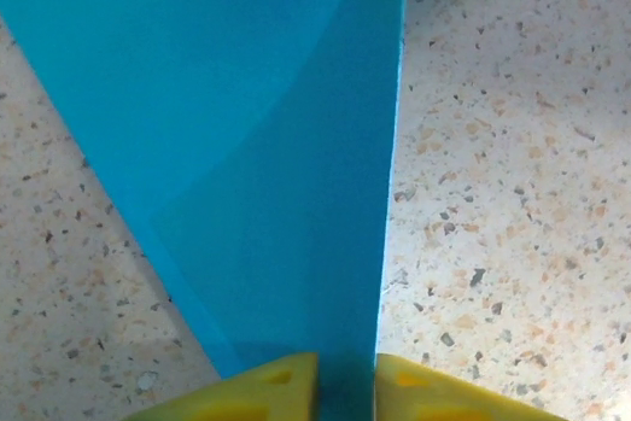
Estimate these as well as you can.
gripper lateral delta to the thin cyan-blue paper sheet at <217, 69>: left 3.1 cm
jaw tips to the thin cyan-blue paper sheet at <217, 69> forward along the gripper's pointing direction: 4.9 cm
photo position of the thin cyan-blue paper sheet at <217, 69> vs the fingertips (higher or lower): higher
